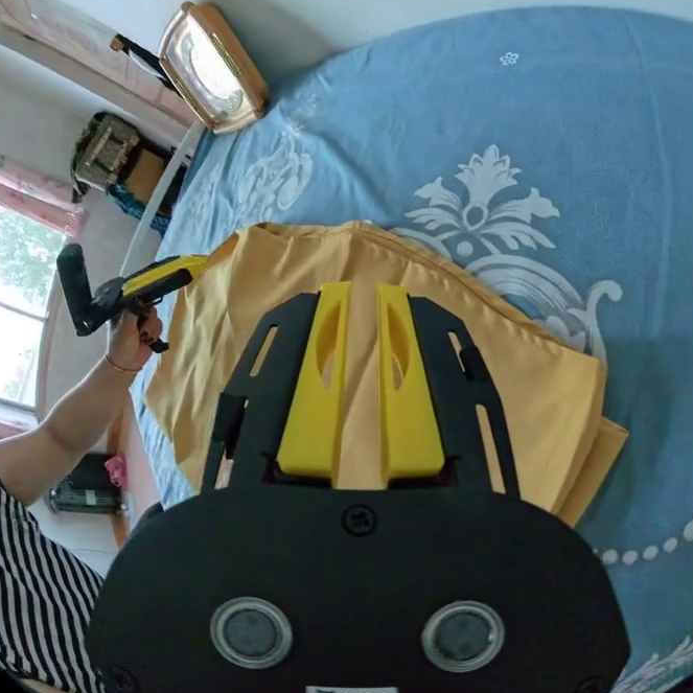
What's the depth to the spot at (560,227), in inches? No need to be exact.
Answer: 6 in
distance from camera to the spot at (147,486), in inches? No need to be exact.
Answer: 82 in
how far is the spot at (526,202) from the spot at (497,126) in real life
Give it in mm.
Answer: 84 mm
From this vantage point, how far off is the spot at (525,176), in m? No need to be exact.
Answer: 0.17 m
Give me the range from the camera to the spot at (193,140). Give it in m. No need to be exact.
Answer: 0.69 m
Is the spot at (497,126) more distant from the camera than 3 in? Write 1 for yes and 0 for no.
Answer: 1
